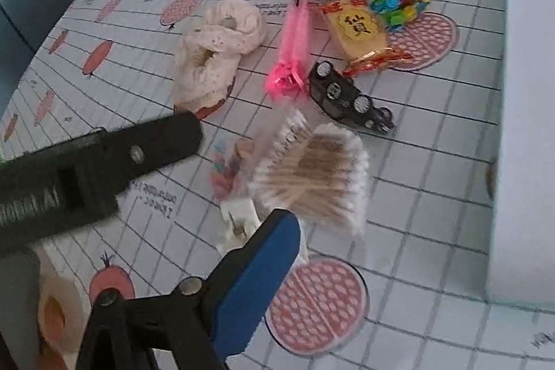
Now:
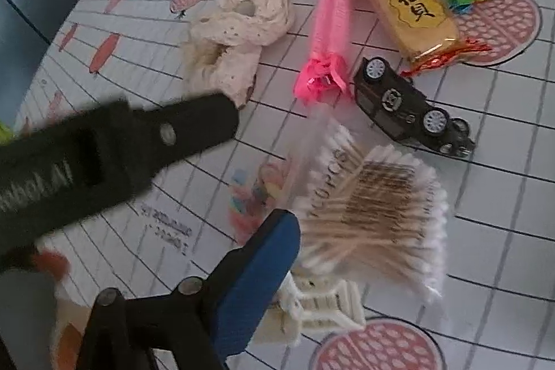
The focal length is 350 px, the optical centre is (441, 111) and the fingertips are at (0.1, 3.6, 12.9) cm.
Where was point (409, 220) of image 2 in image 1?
[340, 172]
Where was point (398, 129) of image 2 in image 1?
[337, 112]
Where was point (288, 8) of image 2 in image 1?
[262, 25]
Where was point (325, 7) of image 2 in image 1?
[290, 25]
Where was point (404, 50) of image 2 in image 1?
[346, 57]
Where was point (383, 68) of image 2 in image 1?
[329, 68]
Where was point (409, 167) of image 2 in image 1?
[343, 137]
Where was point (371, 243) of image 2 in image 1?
[315, 188]
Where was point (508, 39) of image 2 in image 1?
[429, 50]
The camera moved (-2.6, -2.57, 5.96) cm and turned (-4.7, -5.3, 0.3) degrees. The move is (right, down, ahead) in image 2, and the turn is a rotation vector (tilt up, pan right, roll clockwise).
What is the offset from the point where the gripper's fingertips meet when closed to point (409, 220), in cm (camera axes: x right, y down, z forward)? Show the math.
In image 1: (340, 172)
Lens distortion: small
With the camera's turn undone = (340, 172) rotated by (4.7, 5.3, -0.3) degrees = (375, 142)
Parallax in y = 142 - 220 = -78 px
Pixels from centre = 142 - 111 = 31 px
Depth = (focal length · move down - pixels from centre · move ahead) / parallax = (350 · (-2.57) - 31 · 5.96) / (-78) = (-899.5 - 184.76) / (-78) = -1084.26 / (-78) = 13.9 cm
Right of the camera ≈ -1.3 cm
Down from the camera ≈ 4.5 cm
Offset = (right, down, depth) - fingertips = (-1.3, 4.5, 13.9) - (0.1, 3.6, 12.9) = (-1.4, 0.9, 1.0) cm
Is that point where the fingertips would close? maybe
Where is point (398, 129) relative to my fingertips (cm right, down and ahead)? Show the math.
In image 1: (337, 112)
Lens distortion: small
With the camera's turn undone = (337, 112) rotated by (4.7, 5.3, -0.3) degrees = (371, 84)
Parallax in y = 84 - 129 = -45 px
Pixels from centre = 84 - 111 = -27 px
Depth = (focal length · move down - pixels from centre · move ahead) / parallax = (350 · (-2.57) - (-27) · 5.96) / (-45) = (-899.5 - (-160.92)) / (-45) = -738.58 / (-45) = 16.4 cm
Right of the camera = (x - centre x) · depth / focal length = (398 - 441) · 16.4 / 350 = -2.0 cm
Down from the camera = (y - centre y) · depth / focal length = (129 - 111) · 16.4 / 350 = 0.8 cm
Offset = (right, down, depth) - fingertips = (-2.0, 0.8, 16.4) - (0.1, 3.6, 12.9) = (-2.1, -2.8, 3.5) cm
Is that point where the fingertips would close? no
